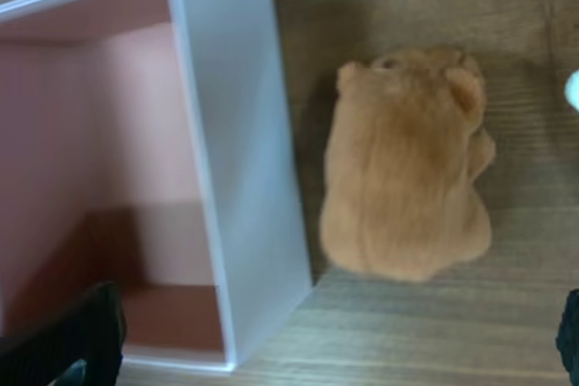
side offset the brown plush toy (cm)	right: 2.2
